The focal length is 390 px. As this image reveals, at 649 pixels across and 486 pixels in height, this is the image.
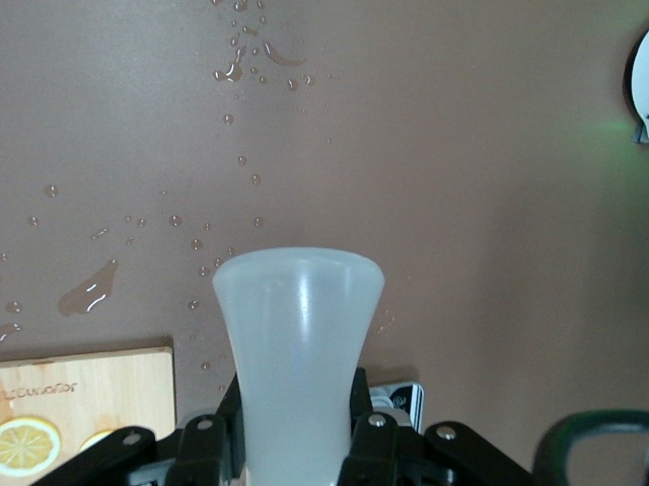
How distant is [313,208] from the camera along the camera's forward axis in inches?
16.81

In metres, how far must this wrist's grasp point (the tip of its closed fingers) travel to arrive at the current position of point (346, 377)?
0.039

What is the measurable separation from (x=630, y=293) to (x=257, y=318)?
28.03 inches

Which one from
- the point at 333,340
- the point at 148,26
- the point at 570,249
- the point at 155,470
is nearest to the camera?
the point at 155,470

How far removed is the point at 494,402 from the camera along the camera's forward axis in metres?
0.578

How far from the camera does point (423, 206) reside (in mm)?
470

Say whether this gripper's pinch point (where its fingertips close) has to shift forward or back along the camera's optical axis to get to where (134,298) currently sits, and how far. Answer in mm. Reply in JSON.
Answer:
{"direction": "forward", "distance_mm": 223}

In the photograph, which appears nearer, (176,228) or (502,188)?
(176,228)

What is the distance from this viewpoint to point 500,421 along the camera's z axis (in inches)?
23.24

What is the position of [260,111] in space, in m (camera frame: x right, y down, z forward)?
(-0.066, -0.132, 0.388)

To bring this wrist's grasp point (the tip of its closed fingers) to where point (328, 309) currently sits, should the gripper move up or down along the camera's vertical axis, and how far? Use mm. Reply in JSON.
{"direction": "up", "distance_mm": 38}

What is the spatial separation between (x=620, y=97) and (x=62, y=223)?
2.271 ft

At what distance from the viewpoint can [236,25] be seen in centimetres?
36.6

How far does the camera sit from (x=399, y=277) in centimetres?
48.0

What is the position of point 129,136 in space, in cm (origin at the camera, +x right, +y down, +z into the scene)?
(-18.1, -10.0, 35.7)

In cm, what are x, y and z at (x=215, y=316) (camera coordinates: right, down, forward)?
(-11.8, 7.6, 41.6)

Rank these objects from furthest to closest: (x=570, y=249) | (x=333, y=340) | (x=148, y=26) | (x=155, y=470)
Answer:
(x=570, y=249) → (x=148, y=26) → (x=333, y=340) → (x=155, y=470)

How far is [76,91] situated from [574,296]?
0.673 metres

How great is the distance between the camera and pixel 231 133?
384 mm

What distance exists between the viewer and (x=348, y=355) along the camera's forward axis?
0.436 feet

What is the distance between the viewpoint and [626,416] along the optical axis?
293 millimetres

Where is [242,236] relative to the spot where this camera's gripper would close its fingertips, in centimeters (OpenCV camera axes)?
(-7.6, -6.8, 24.5)

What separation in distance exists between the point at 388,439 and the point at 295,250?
0.216 feet

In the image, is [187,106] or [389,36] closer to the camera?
[187,106]

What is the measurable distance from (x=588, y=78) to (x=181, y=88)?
19.94 inches

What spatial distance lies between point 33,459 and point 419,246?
453 mm

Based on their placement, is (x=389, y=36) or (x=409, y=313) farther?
(x=409, y=313)
